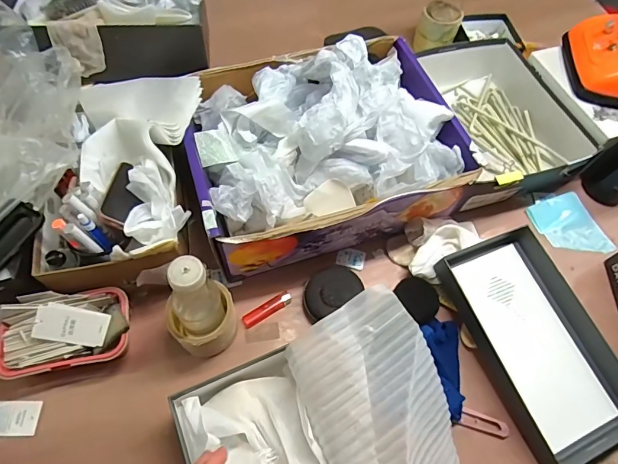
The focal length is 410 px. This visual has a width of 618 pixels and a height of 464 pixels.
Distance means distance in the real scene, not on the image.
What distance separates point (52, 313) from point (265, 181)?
0.33 meters

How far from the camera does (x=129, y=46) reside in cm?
65.6

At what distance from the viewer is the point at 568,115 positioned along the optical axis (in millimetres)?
733

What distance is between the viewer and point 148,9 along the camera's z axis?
2.105 ft

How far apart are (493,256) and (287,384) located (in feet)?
1.25

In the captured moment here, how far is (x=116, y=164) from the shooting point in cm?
62.3

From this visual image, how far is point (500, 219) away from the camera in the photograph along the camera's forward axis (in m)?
0.73

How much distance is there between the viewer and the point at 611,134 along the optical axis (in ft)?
2.26

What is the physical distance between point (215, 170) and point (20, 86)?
0.907 feet

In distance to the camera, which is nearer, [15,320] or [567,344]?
[15,320]

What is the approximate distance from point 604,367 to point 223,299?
54.9 centimetres

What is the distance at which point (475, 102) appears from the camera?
840 millimetres

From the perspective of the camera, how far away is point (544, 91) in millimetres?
766

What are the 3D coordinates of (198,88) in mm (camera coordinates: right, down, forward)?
(-158, -204, 590)

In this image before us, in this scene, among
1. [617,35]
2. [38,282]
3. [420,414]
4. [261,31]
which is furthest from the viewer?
[261,31]

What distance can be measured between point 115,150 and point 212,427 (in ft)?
1.43

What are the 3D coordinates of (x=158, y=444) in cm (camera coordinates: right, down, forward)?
(-20.3, 28.6, 55.7)

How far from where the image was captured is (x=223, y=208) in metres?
0.55

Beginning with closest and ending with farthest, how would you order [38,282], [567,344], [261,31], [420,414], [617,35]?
[420,414] → [38,282] → [567,344] → [617,35] → [261,31]

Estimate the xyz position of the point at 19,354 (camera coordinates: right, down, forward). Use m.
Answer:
(-0.380, 0.160, 0.542)

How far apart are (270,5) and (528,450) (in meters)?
1.03

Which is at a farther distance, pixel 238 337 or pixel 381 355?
pixel 238 337

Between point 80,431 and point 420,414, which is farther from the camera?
point 80,431
